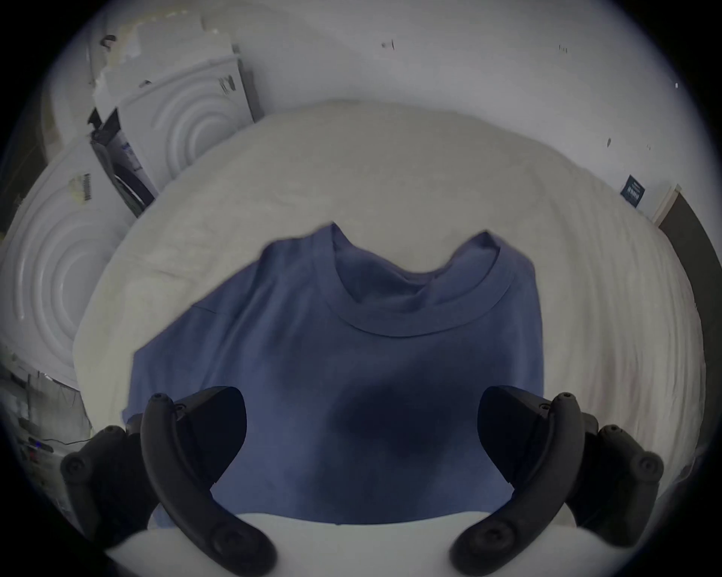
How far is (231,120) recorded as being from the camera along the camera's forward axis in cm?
57.7

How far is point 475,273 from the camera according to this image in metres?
0.166

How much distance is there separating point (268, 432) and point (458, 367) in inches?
5.24

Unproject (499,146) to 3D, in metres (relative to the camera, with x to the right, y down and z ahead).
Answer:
(0.323, -0.335, 0.358)

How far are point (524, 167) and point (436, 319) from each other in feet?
1.382

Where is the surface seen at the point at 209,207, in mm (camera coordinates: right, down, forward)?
(-242, -131, 269)

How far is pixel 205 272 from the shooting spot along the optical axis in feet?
0.658

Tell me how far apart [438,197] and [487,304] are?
15.2 centimetres

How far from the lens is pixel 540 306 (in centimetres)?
15.4

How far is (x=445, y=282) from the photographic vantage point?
0.164 m

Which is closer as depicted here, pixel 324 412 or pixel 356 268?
pixel 324 412

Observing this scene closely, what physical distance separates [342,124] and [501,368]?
548mm

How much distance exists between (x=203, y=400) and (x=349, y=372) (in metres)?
0.094

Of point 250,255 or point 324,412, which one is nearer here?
point 324,412

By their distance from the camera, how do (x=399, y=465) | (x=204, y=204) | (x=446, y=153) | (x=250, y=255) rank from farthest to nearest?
(x=446, y=153), (x=204, y=204), (x=250, y=255), (x=399, y=465)

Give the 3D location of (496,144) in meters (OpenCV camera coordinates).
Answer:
(0.325, -0.349, 0.367)

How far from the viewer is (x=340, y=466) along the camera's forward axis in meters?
0.103

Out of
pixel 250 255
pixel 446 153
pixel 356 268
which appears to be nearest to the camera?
pixel 356 268

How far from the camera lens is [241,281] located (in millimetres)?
185

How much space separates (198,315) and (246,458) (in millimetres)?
133

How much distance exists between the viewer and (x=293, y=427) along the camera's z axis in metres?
0.113

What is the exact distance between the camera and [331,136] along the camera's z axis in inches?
14.44

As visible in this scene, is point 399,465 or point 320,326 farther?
point 320,326
